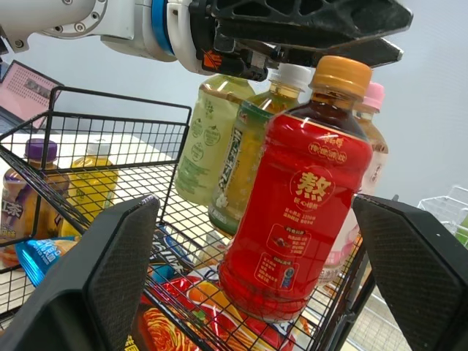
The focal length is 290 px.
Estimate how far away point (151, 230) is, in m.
0.094
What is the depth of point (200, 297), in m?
0.255
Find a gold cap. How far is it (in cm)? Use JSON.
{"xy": [338, 73], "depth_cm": 12.6}
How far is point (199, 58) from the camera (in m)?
0.190
